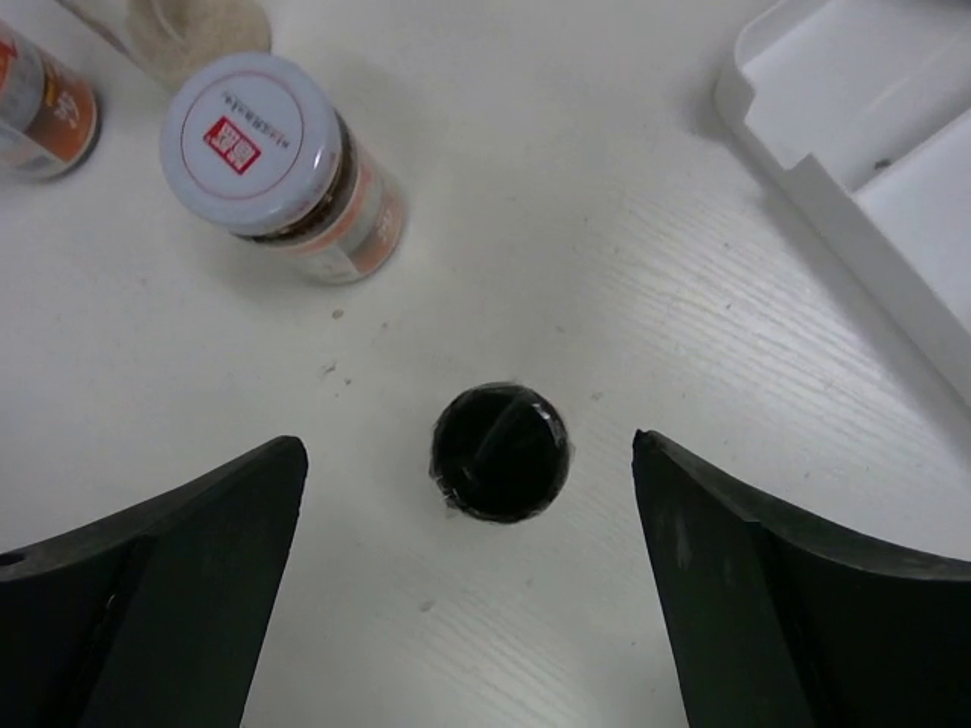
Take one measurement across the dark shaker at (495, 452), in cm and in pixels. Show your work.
Actual size ≈ 3.9 cm
Edges: (431, 452), (569, 452)
Size in pixels = 569 − 431 = 138 px
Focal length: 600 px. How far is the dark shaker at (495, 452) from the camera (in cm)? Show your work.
Distance from the camera = focal length × actual size / size in pixels = 600 × 3.9 / 138 = 17.0 cm
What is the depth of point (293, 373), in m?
0.289
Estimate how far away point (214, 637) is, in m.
0.101
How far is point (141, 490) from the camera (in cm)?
29.4
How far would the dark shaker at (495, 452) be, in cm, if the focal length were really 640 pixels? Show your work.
Distance from the camera = focal length × actual size / size in pixels = 640 × 3.9 / 138 = 18.1 cm
